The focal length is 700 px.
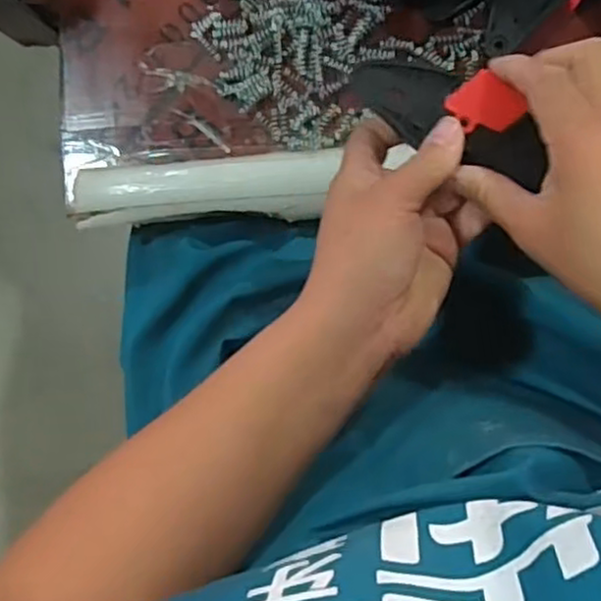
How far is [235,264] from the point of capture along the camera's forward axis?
1.535 ft

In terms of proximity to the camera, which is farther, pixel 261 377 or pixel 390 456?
pixel 390 456

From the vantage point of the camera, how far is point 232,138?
0.460 metres

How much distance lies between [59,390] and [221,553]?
1140 mm

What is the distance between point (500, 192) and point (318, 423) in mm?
136

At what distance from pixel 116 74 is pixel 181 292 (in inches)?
6.16

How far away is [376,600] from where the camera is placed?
210 mm

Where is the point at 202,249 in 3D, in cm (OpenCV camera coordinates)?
(-6.6, -3.5, 47.5)

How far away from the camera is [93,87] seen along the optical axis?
0.471m

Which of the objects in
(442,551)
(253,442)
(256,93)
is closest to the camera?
(442,551)

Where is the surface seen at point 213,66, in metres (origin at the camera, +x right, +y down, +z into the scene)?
(-0.058, -0.156, 0.456)

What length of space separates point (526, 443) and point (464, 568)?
0.102 meters

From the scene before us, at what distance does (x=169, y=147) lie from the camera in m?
0.466

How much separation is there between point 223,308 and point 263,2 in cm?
20.2

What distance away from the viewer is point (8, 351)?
4.265 feet

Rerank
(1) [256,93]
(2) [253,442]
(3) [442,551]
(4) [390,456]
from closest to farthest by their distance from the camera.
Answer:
1. (3) [442,551]
2. (2) [253,442]
3. (4) [390,456]
4. (1) [256,93]

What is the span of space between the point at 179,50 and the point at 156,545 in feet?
1.025

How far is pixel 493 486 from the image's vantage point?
29.8cm

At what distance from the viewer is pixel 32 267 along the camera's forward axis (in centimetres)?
134.0

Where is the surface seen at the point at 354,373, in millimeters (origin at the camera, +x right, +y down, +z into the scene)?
(24, 32, 317)

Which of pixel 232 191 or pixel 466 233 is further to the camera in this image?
pixel 232 191

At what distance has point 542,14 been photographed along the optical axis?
0.416 m

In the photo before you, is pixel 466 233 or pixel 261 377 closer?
pixel 261 377
